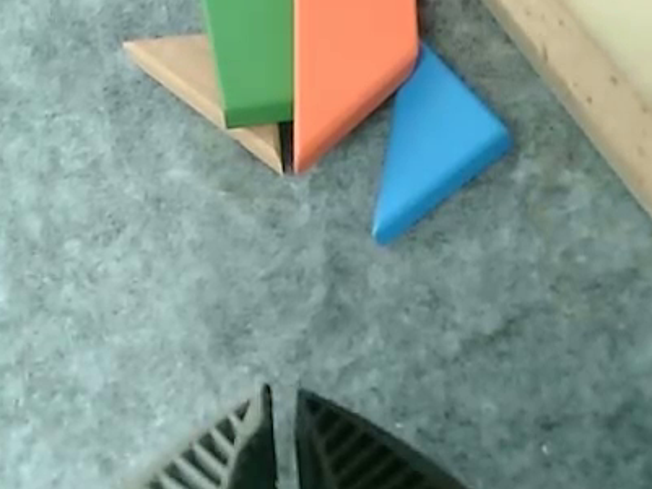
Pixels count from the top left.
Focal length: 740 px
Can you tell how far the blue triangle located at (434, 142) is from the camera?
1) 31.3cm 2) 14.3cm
2
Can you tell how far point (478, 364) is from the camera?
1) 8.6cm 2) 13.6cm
2
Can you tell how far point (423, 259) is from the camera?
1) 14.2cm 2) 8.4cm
1
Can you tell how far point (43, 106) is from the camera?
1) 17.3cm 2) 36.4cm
1
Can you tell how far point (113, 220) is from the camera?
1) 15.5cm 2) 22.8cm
1
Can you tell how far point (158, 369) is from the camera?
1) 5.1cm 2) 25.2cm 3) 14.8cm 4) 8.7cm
3
